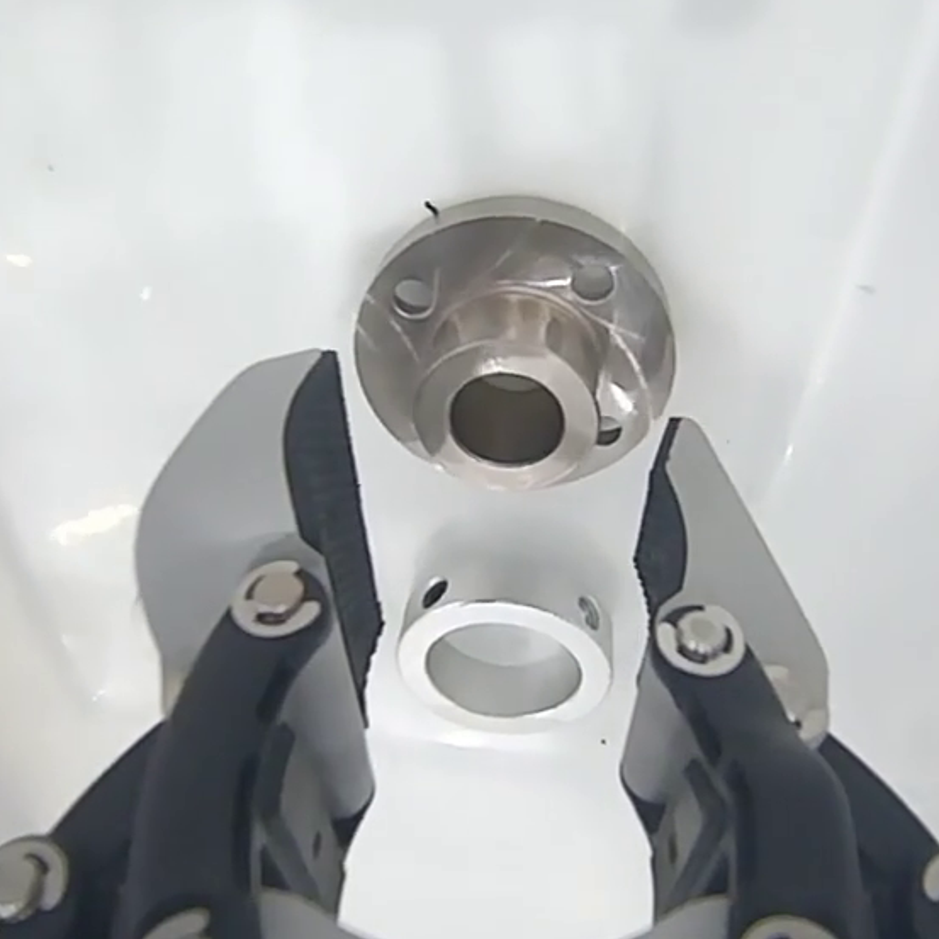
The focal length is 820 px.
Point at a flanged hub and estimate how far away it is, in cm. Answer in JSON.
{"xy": [513, 359], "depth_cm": 12.3}
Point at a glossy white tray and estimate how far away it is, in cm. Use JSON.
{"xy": [118, 43], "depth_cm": 12.3}
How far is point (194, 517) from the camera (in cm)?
9.3
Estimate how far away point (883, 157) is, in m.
0.123
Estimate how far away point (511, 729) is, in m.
0.200
